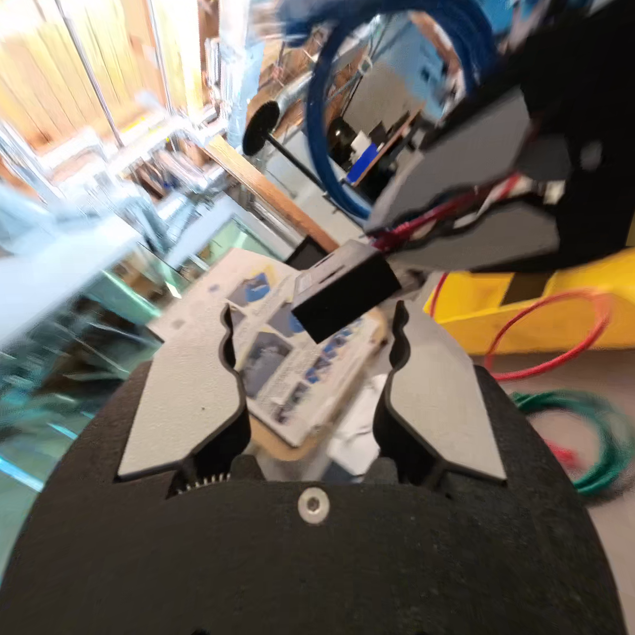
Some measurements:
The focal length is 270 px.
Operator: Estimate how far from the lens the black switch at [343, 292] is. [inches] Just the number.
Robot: 5
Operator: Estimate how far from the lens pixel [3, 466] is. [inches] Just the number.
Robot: 149
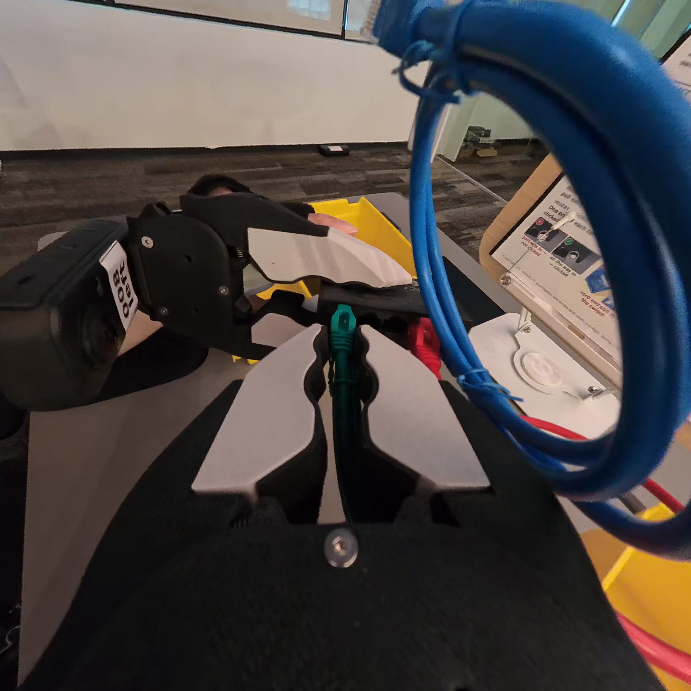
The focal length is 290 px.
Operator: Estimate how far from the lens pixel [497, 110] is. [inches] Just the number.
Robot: 136
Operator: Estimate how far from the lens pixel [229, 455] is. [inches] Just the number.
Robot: 3
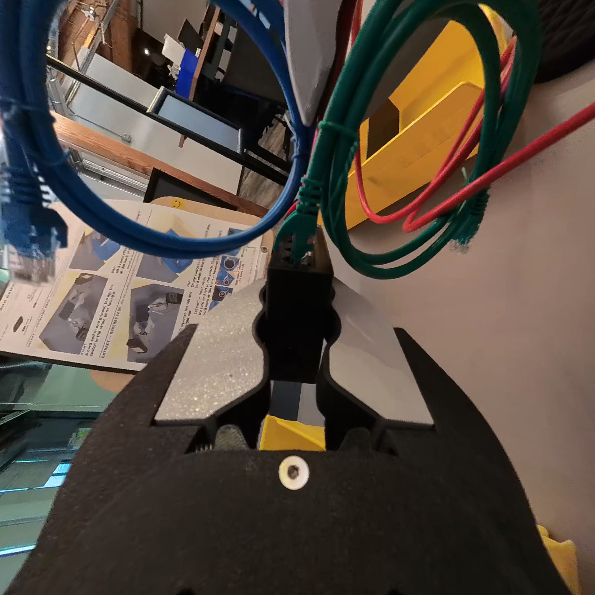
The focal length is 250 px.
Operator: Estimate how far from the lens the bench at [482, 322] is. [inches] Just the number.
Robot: 10
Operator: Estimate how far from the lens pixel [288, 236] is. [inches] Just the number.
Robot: 4
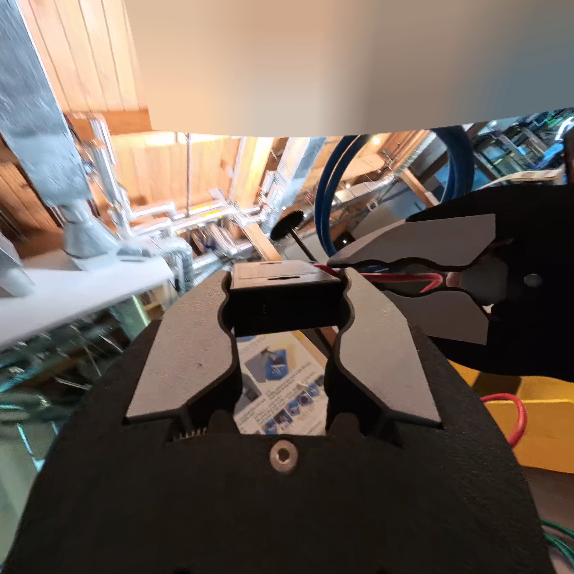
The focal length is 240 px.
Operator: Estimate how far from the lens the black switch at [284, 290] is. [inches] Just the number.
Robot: 4
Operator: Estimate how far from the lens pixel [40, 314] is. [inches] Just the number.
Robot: 90
